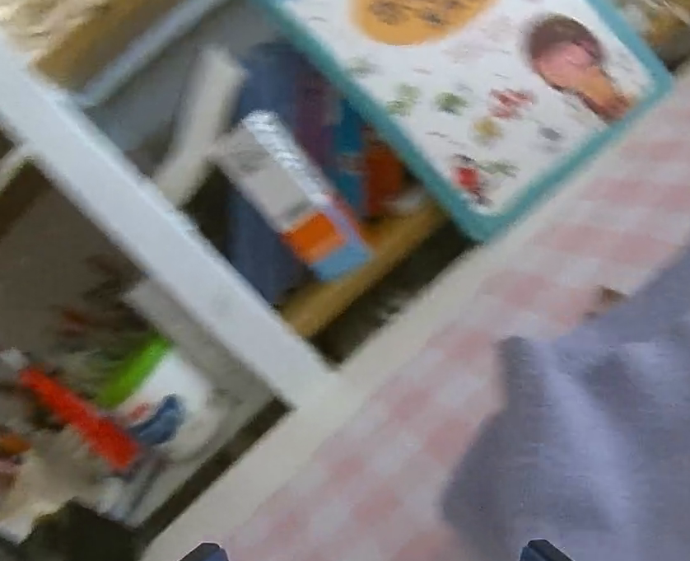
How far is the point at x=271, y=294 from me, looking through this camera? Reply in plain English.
519 millimeters.
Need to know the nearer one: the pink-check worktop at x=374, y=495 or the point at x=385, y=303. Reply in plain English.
The pink-check worktop at x=374, y=495 is nearer the lens.
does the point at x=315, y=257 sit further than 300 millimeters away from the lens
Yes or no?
yes
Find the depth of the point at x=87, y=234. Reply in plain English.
666 millimeters, roughly.
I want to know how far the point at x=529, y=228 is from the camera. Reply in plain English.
Maybe 445 millimeters.
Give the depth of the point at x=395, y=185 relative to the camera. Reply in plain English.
Maybe 523 millimeters.
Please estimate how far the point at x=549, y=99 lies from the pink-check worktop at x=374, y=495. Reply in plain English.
Approximately 338 millimeters.
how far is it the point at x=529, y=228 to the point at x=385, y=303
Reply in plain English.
My estimate is 140 millimeters.
